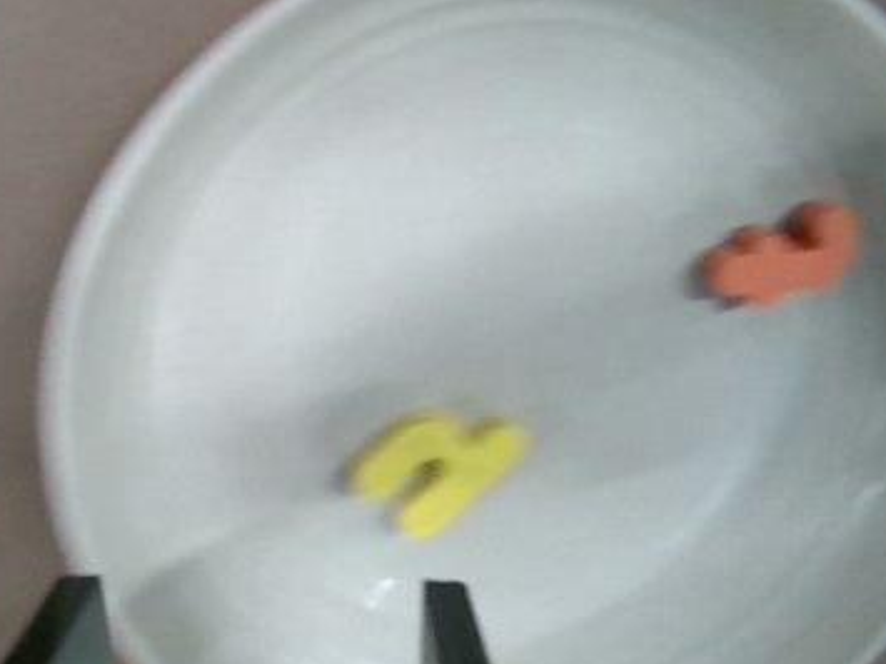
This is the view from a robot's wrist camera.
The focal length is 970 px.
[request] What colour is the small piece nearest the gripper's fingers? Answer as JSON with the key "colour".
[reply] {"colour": "yellow"}
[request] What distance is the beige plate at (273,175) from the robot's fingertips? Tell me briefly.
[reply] Approximately 0.086 m.
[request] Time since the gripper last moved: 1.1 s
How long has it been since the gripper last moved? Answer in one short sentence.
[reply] It has been 1.1 s since the gripper last moved.
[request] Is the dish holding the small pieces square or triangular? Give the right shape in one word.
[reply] Round
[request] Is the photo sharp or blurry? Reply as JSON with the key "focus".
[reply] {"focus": "blurry"}
